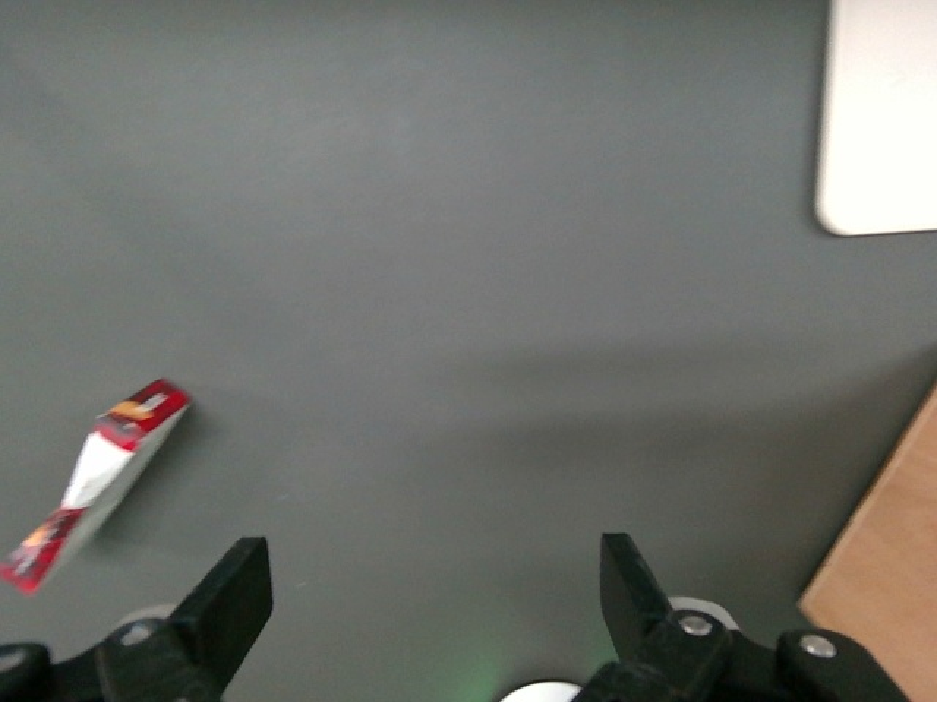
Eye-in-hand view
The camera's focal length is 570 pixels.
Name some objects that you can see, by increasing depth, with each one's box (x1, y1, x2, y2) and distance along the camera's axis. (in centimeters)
red and white box: [0, 379, 190, 594]; 49.6 cm
white rectangular object: [815, 0, 937, 235]; 53.7 cm

